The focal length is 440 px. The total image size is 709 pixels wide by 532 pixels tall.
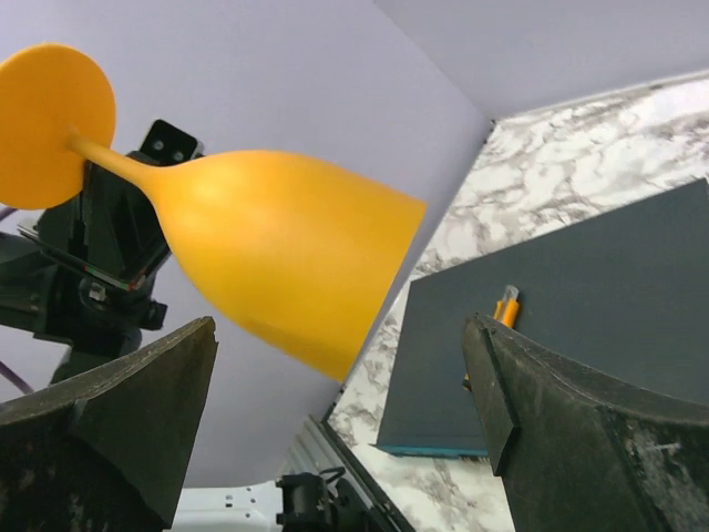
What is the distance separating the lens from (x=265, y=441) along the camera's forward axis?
33.68 inches

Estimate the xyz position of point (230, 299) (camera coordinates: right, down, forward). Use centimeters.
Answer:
(-4.3, 1.0, 14.8)

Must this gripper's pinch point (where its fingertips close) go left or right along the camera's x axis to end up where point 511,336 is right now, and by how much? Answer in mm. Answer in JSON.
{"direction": "right", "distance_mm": 47}

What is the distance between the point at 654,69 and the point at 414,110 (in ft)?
1.336

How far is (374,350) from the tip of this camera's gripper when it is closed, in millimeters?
699

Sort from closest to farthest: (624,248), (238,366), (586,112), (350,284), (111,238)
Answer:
(350,284), (111,238), (624,248), (586,112), (238,366)

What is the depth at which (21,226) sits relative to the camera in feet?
0.882

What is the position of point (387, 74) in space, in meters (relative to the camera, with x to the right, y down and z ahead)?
(0.057, -0.378, 0.842)

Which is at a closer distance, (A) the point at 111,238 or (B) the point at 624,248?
(A) the point at 111,238

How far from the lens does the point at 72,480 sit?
0.244 ft

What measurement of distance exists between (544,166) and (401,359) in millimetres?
401

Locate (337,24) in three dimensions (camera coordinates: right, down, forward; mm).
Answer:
(-37, -444, 784)

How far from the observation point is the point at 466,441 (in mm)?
517

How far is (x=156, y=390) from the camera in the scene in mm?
105

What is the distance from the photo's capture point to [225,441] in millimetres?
818

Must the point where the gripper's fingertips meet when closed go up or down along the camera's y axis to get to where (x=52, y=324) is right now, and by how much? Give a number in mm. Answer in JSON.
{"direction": "down", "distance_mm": 24}

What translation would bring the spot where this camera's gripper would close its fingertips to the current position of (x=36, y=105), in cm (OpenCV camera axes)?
(-12.2, -8.4, 2.1)

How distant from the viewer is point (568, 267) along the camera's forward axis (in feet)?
1.743

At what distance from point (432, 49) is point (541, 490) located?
904 mm

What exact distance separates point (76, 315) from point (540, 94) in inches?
32.08

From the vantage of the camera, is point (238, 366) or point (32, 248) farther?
point (238, 366)

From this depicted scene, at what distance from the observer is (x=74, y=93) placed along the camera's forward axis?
0.598 feet

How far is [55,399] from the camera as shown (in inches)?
3.18

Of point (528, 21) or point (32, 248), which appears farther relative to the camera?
point (528, 21)

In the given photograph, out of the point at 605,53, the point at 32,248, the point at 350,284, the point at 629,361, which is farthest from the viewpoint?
the point at 605,53

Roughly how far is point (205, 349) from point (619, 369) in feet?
1.395

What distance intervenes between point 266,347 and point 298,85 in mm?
482
